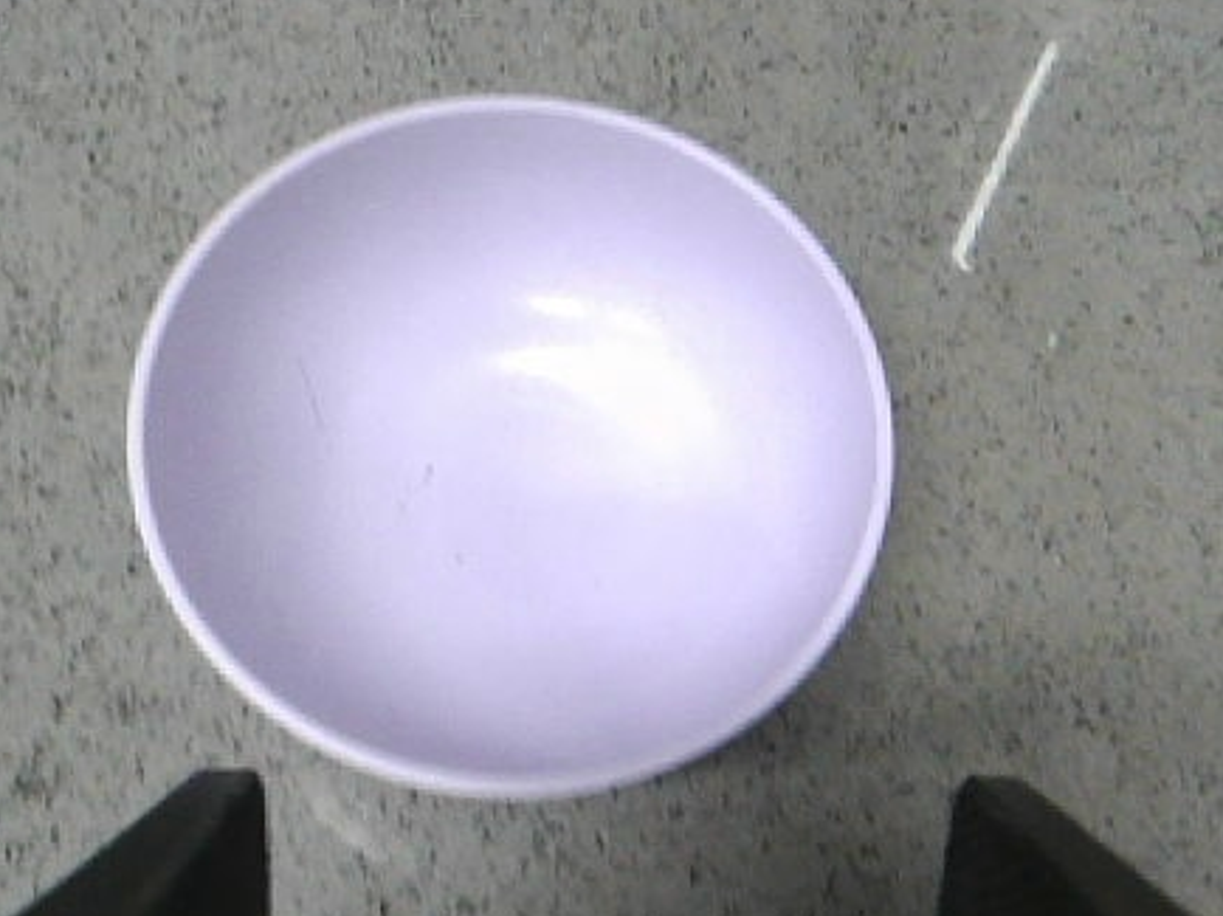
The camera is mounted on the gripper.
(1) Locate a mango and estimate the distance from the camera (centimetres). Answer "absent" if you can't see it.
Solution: absent
(2) how far away is the bowl @ x=511, y=429 from the camera in this shot
Report lengths in centimetres. Answer "absent" if you can't see it.
Solution: ~29.5 cm
